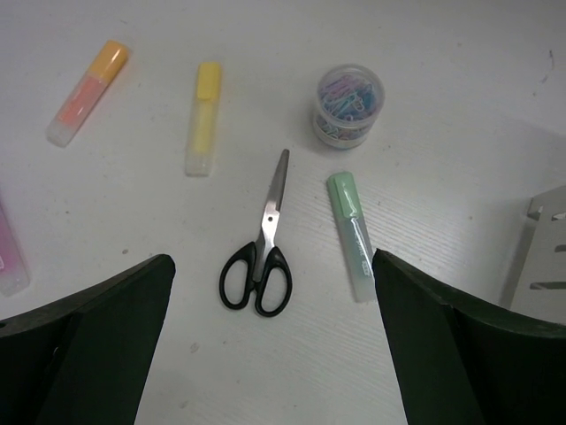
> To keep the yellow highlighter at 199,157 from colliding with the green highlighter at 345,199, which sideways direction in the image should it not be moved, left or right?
right
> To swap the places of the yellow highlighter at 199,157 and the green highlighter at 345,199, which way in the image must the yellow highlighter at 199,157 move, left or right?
right
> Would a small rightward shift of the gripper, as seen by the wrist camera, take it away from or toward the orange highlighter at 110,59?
away from
